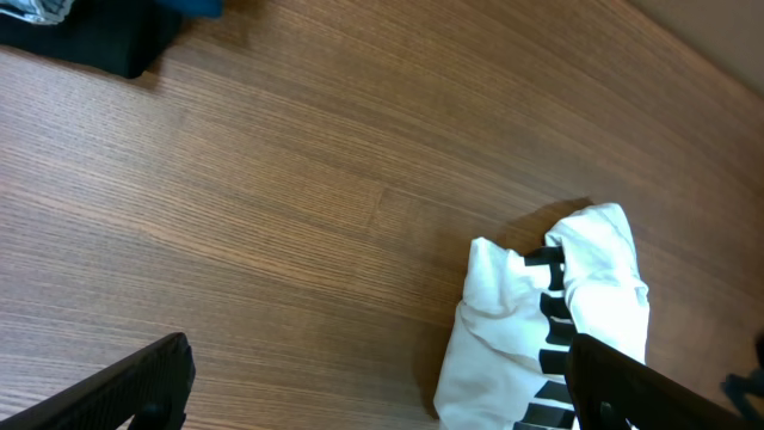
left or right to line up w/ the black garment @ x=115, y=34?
left
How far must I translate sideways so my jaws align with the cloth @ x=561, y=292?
right by 160 mm
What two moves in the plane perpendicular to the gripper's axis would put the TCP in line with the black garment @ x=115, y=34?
left by 170 mm, up by 69 mm
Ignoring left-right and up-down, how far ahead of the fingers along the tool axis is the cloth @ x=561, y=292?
about 210 mm
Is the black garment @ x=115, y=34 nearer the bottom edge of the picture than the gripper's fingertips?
no
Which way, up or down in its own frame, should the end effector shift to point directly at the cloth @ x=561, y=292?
down
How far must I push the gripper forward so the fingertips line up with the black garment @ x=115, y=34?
about 199 mm
